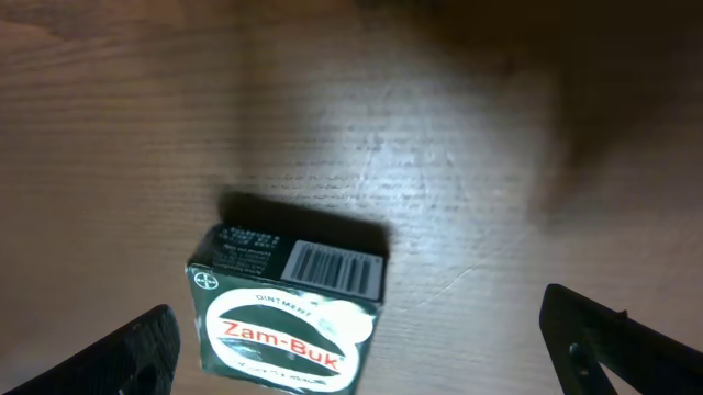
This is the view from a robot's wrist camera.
How far is the green packet near (287, 291) laterally from where the fingertips are? Reply in plain English.

Compared with the fingertips, the green packet near (287, 291) sits off to the side by 0.7 in to the left.

I need the approach-axis distance from the fingertips to the green packet near (287, 291). Reply in plain English.

Measured along the approach axis, the fingertips are short of the green packet near (287, 291) by 0.6 in.

